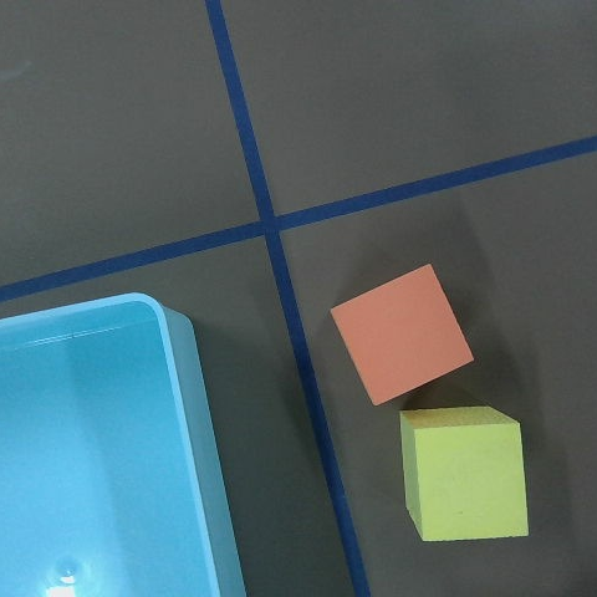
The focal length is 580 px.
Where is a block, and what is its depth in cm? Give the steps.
Location: (460, 453)
Opposite edges: (459, 408), (468, 538)
Apparent size = √((468 − 459)² + (538 − 408)²) = 130 px
True size ≈ 7.7 cm
Depth = focal length × true size / apparent size = 580 × 7.7 / 130 = 34.4 cm
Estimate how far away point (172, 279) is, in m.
0.39
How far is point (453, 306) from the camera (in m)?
0.39
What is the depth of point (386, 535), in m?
0.39
